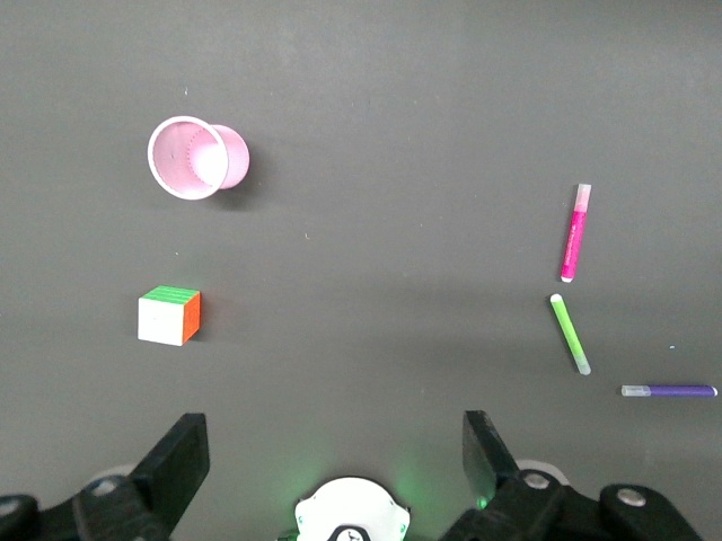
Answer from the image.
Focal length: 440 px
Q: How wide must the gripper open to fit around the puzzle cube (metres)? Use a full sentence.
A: From the image, the width of the puzzle cube is estimated at 0.08 meters.
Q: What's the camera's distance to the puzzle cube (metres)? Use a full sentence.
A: The z-distance from the camera to the puzzle cube is 0.58 meters.
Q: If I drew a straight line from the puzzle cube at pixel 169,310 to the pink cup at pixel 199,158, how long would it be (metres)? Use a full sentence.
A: Measured in 3D, the distance from the puzzle cube at pixel 169,310 to the pink cup at pixel 199,158 is 0.20 meters.
